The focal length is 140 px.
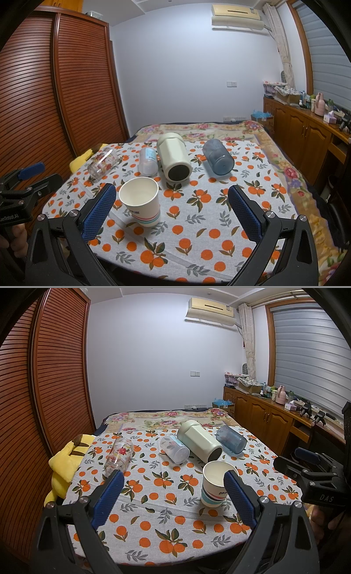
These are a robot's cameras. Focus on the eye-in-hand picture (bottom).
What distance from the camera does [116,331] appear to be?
1.544 m

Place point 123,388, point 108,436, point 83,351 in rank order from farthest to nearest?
1. point 123,388
2. point 83,351
3. point 108,436

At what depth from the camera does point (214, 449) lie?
0.341 metres

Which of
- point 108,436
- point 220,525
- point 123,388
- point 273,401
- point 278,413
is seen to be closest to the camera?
point 220,525

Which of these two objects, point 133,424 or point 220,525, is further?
point 133,424

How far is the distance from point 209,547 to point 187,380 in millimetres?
2319

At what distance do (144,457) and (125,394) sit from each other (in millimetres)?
1987

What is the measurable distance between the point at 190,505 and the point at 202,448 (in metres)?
0.154

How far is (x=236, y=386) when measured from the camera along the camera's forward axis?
1948mm

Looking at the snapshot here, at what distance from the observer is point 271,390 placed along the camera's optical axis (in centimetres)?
154.4

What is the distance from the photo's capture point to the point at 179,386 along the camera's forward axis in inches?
87.28

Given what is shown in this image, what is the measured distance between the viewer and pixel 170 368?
80.50 inches

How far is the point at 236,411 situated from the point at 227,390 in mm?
484

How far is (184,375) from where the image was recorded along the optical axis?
7.021ft

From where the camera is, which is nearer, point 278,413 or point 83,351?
point 83,351

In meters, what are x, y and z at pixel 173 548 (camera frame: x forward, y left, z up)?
(0.169, 0.003, -0.195)

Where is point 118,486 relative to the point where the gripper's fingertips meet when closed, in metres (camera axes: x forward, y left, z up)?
(-0.029, 0.048, -0.009)

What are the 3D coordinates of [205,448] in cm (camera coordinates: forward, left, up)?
(34.8, -8.0, -3.8)

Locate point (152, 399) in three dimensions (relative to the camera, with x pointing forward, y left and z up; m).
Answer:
(2.228, 0.383, 0.594)

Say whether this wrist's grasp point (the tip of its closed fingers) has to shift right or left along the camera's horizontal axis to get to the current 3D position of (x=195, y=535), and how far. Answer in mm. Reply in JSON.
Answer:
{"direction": "right", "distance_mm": 37}

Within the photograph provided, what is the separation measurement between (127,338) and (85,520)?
2.357 metres

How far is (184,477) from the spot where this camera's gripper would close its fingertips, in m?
0.216

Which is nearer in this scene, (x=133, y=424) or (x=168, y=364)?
(x=133, y=424)

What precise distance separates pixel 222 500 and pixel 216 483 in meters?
0.040

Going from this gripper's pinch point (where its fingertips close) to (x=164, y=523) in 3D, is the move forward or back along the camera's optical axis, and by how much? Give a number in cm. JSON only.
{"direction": "forward", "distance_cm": 8.6}

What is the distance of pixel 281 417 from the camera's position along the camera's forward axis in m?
1.156

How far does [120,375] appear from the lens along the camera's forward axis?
75.57 inches
